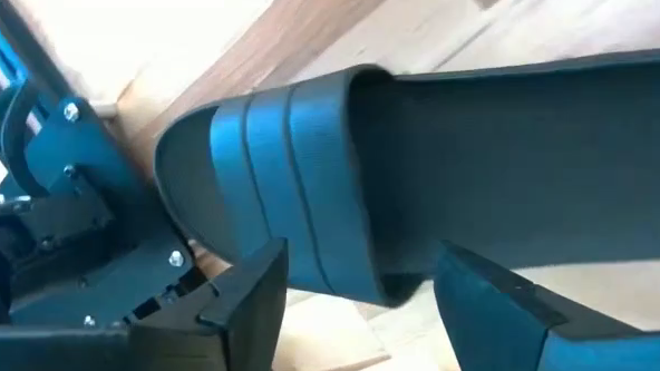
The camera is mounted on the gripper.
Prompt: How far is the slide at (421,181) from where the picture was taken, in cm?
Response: roughly 16.1 centimetres

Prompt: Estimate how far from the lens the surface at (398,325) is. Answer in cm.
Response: roughly 20.6 centimetres

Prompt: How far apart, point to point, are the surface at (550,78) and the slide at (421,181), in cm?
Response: roughly 6.3 centimetres

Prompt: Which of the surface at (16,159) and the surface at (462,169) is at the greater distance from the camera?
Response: the surface at (16,159)

